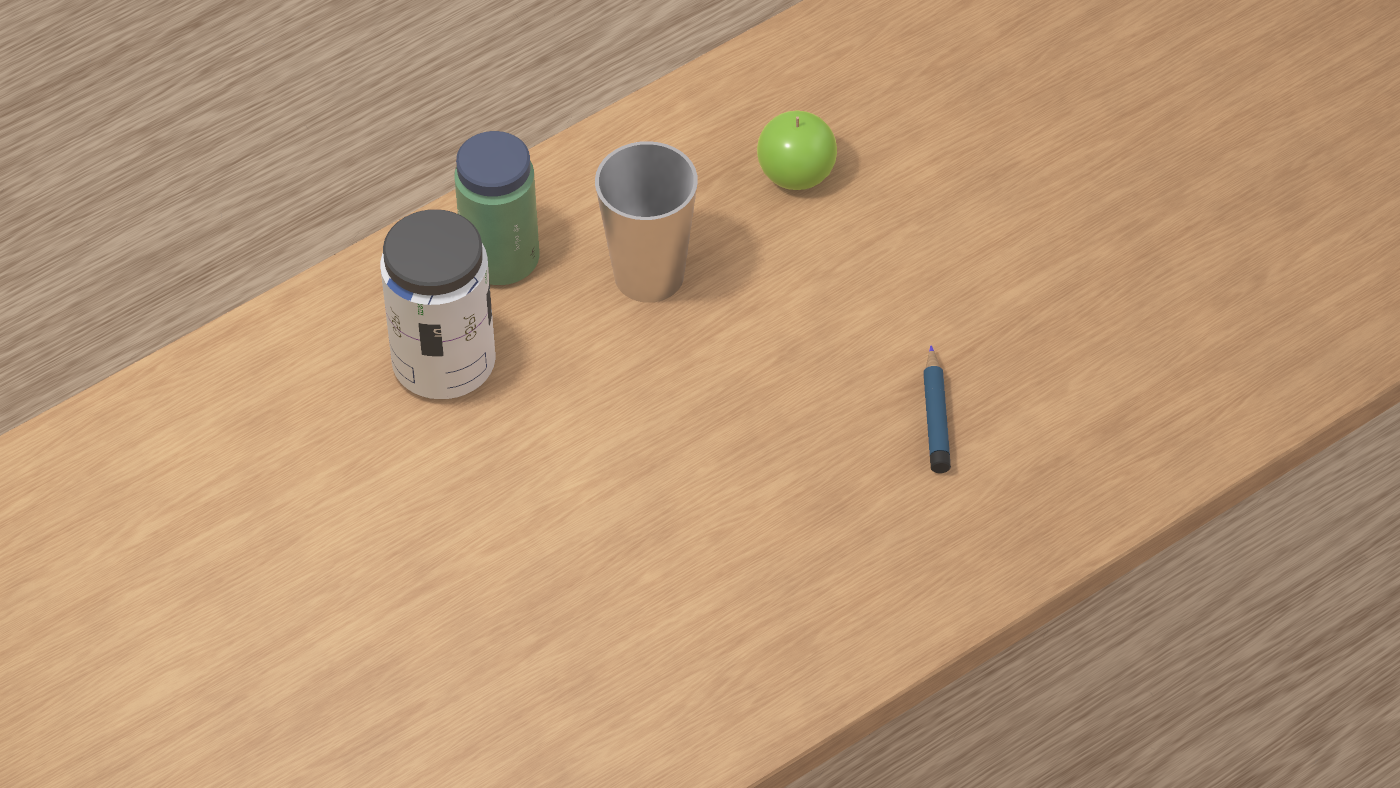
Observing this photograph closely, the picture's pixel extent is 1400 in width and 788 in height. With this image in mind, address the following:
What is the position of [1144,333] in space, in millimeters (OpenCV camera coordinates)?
(342, -47, 3059)

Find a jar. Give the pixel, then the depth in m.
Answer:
[438,304], 2.927 m

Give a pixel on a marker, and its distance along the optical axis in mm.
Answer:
(936,415), 2994 mm

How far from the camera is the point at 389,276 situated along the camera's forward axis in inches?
115.69

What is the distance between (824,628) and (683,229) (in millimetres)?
336

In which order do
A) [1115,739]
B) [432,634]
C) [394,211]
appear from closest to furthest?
1. [432,634]
2. [1115,739]
3. [394,211]

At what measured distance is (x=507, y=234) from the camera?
3038mm

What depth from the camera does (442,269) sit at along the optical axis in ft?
9.584

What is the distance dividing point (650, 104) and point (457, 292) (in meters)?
0.346

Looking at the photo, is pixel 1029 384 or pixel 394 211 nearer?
pixel 1029 384

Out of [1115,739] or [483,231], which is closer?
[483,231]

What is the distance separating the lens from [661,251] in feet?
9.918

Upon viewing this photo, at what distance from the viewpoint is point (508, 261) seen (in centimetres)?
306.4

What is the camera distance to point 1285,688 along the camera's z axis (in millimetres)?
3659

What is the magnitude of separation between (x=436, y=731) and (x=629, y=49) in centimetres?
143.2

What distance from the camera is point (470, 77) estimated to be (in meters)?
4.120

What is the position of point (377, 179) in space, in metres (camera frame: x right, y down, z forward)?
(-0.328, -0.218, 4.038)

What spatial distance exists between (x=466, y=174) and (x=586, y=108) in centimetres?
110.2

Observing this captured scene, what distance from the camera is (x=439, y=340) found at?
9.716 ft
